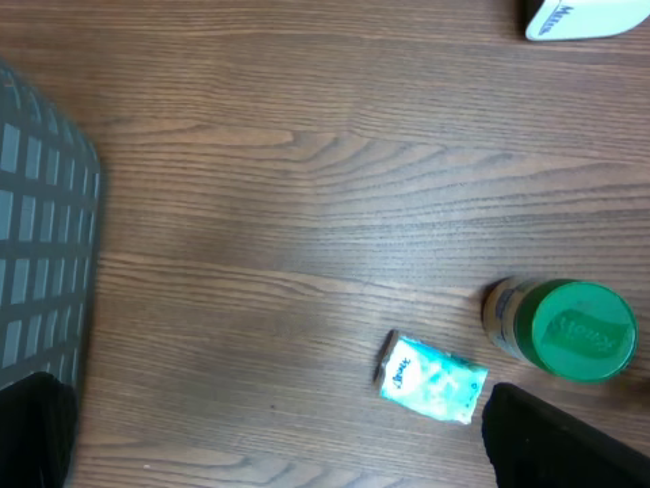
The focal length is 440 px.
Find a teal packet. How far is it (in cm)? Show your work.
Position in the image: (431, 381)
Edges: (382, 361), (476, 401)
Size in the image = √((476 − 382)² + (401 − 361)²) = 102 px
True size ≈ 7.7 cm
Depth = focal length × true size / size in the image = 440 × 7.7 / 102 = 33.2 cm
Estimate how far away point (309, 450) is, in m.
0.377
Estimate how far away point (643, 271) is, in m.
0.359
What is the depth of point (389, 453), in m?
0.371
